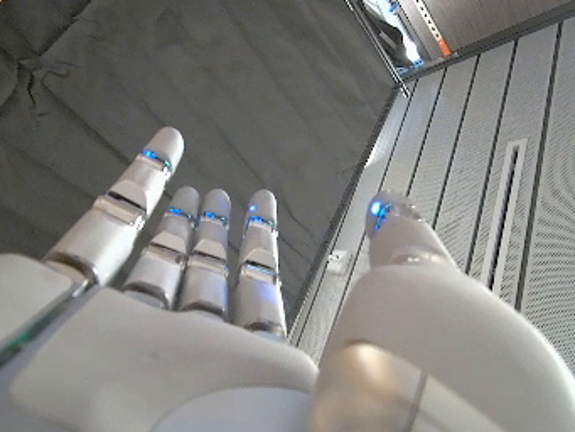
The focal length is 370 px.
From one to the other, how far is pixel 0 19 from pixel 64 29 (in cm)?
9.1

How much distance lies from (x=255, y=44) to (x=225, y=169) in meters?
0.301

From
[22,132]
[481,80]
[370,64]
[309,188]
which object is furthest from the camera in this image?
[481,80]

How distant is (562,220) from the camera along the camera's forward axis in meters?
1.437

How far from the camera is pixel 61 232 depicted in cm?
63.6

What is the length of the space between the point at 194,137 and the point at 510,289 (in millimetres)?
1255

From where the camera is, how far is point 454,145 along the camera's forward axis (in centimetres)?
195.9

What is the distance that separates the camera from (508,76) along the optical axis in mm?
1990

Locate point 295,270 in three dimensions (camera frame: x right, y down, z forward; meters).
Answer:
(0.021, 0.140, 1.024)

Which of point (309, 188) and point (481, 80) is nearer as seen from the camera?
point (309, 188)

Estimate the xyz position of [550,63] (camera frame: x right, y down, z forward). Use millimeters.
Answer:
(1269, -681, 1871)

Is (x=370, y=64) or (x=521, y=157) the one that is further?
(x=521, y=157)

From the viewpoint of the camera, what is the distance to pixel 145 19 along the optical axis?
73.4 cm

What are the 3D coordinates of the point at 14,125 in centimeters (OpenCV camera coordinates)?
(-43.7, -13.3, 58.3)

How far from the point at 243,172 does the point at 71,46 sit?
419 mm

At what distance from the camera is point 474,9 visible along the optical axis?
2.091 meters

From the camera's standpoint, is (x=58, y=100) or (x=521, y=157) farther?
(x=521, y=157)

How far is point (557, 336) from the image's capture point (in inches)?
49.01

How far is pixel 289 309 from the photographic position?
101.3 cm

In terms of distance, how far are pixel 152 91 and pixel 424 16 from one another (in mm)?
1932

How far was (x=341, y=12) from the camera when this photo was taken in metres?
1.115

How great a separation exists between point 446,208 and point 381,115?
2.526 feet

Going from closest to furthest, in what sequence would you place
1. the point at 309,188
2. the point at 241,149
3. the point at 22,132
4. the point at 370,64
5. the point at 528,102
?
the point at 22,132, the point at 241,149, the point at 309,188, the point at 370,64, the point at 528,102
